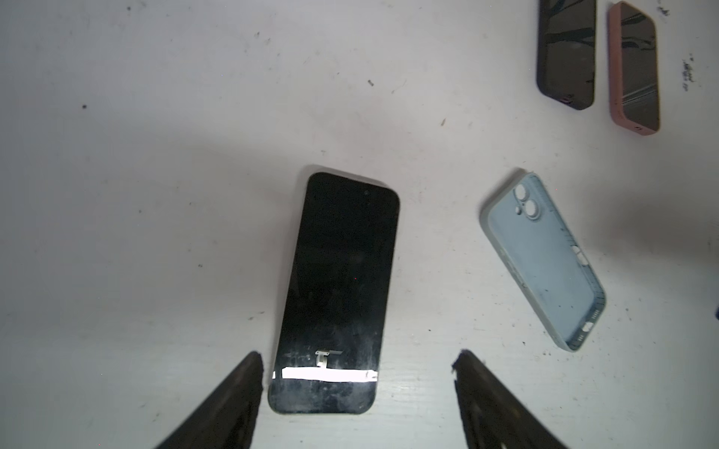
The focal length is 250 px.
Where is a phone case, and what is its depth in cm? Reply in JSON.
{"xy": [525, 228], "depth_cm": 23.5}
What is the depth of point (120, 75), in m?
0.154
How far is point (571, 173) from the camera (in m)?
0.267
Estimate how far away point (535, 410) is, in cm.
21.8
